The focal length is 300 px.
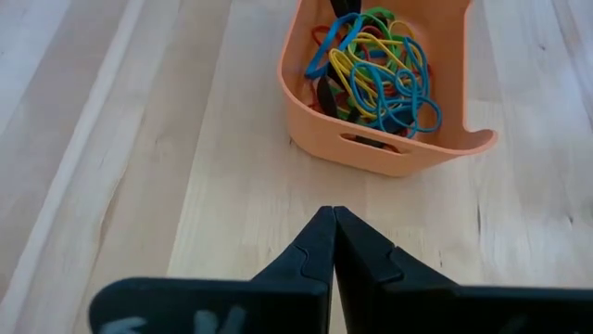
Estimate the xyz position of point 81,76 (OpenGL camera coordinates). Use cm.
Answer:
(-18.2, 7.8, -24.8)

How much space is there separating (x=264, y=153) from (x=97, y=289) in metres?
0.146

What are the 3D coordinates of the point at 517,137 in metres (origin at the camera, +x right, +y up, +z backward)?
(0.208, 0.031, -0.283)

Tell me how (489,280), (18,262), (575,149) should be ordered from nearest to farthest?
1. (18,262)
2. (489,280)
3. (575,149)

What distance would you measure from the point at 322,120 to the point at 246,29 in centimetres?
16.8

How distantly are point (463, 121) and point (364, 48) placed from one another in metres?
0.108

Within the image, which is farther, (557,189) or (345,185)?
(557,189)

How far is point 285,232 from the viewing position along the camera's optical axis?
223 mm

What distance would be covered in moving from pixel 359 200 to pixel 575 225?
0.193 m

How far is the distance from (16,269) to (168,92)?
160mm

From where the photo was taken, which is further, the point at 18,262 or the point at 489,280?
the point at 489,280

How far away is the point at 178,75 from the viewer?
26.0cm

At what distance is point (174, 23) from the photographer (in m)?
0.281

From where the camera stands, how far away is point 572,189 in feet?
0.883

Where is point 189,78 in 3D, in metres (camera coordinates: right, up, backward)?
(-0.096, 0.080, -0.261)

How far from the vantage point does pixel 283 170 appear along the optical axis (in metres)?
0.241

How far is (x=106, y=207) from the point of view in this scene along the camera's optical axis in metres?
0.212

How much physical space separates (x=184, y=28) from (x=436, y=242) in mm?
291

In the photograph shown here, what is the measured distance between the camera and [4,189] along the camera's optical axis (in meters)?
0.208

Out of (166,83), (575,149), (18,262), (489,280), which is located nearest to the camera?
(18,262)

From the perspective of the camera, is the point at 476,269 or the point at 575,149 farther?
the point at 575,149

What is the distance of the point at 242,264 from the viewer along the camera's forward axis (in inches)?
8.28

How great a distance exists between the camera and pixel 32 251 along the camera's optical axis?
196mm
